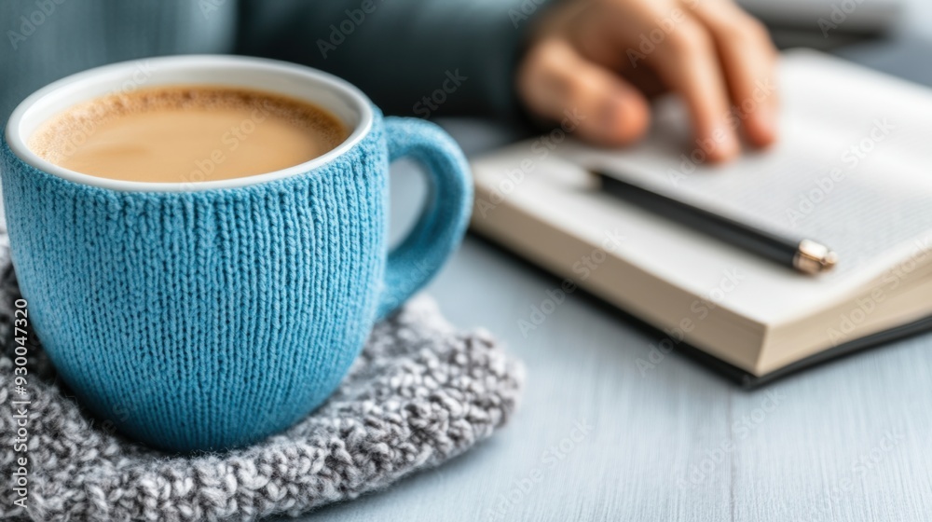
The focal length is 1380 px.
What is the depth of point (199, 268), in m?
0.474
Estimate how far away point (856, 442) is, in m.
0.557
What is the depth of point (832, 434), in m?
0.560
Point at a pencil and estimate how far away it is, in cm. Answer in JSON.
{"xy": [728, 228], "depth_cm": 62.6}
